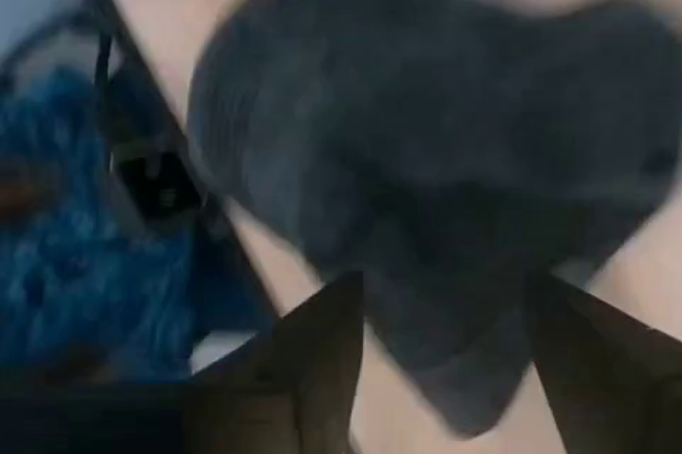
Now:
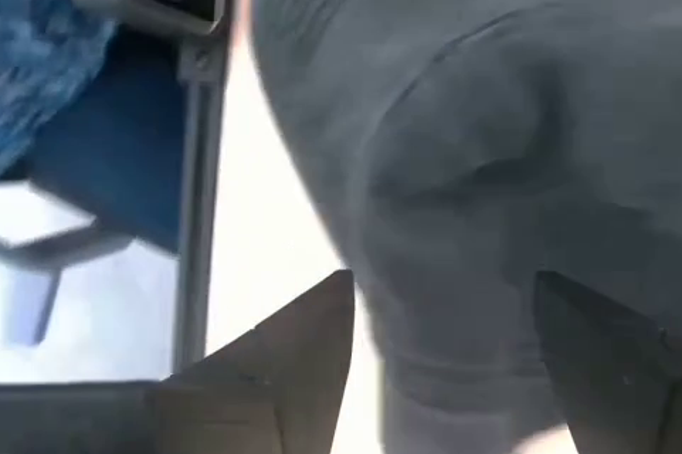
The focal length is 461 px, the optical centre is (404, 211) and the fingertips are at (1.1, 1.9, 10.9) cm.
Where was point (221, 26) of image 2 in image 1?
[209, 200]
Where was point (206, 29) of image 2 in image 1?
[201, 206]
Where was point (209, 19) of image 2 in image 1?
[199, 200]
